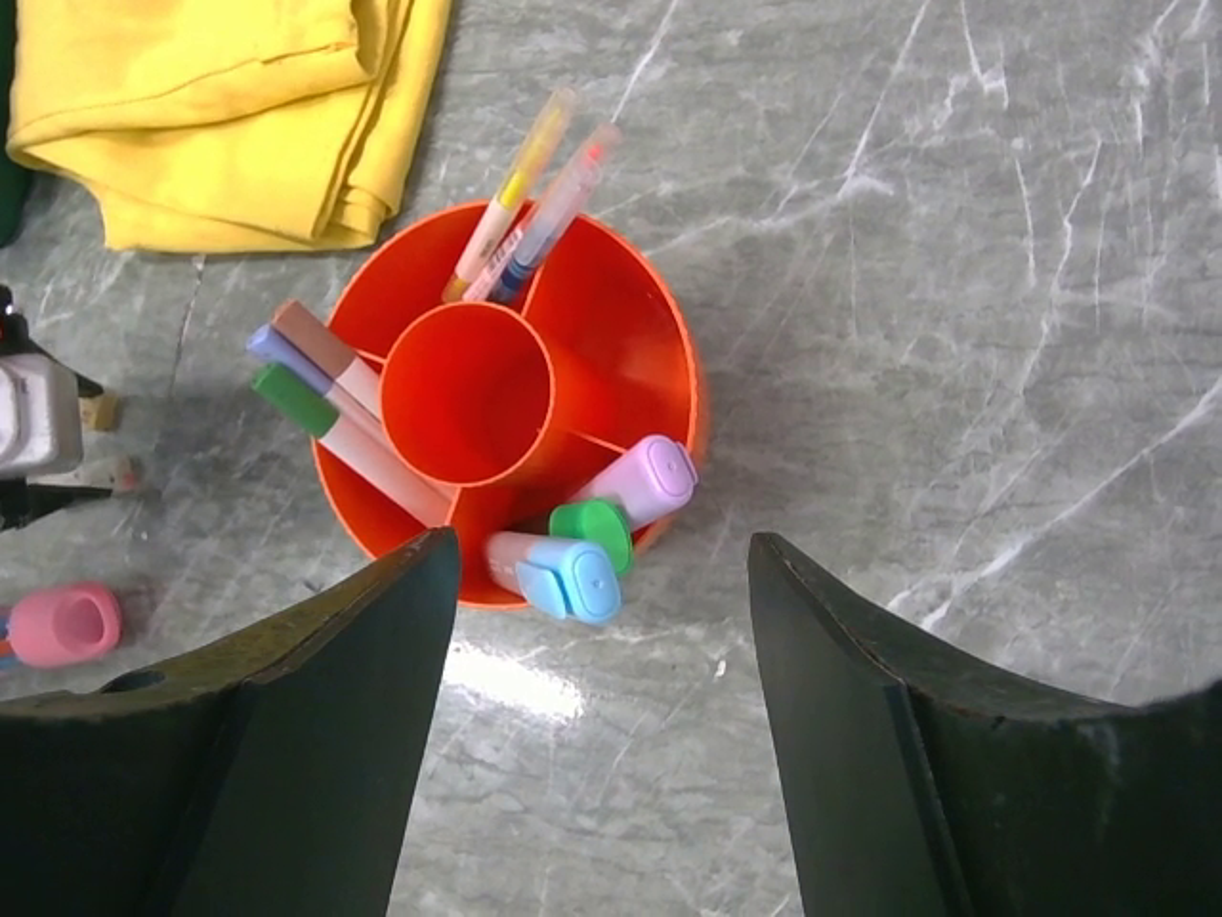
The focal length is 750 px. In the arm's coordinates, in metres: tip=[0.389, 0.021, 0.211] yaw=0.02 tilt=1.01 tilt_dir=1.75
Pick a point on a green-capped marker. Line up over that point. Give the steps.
Green-capped marker: pixel (592, 520)
Where the gripper would land: (729, 544)
Gap right in the image ≈ -0.028 m
Gap up in the image ≈ 0.009 m
Image right, in the arm's axes = (cos(yaw), sin(yaw)) = (cos(0.02), sin(0.02)) = (1.000, 0.020)
Image up, in the arm's axes = (-sin(yaw), cos(yaw)) = (-0.020, 1.000)
Move = gap right × image right + gap up × image up = -0.028 × (1.000, 0.020) + 0.009 × (-0.020, 1.000) = (-0.028, 0.008) m
New position = tip + move = (0.389, 0.021) + (-0.028, 0.008) = (0.361, 0.029) m
Length of the move = √((-0.028)² + 0.008²) = 0.029 m
Lined up before moving (within 0.02 m)? 0.029 ≥ 0.02, so no
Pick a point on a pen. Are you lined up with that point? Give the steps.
Pen: pixel (531, 157)
Where the gripper would land: (729, 544)
Gap right in the image ≈ -0.045 m
Gap up in the image ≈ 0.126 m
Image right, in the arm's axes = (cos(yaw), sin(yaw)) = (cos(0.02), sin(0.02)) = (1.000, 0.020)
Image up, in the arm's axes = (-sin(yaw), cos(yaw)) = (-0.020, 1.000)
Move = gap right × image right + gap up × image up = -0.045 × (1.000, 0.020) + 0.126 × (-0.020, 1.000) = (-0.048, 0.125) m
New position = tip + move = (0.389, 0.021) + (-0.048, 0.125) = (0.341, 0.146) m
Length of the move = √((-0.048)² + 0.125²) = 0.134 m
Lined up (within 0.02 m)? 0.134 ≥ 0.02, so no
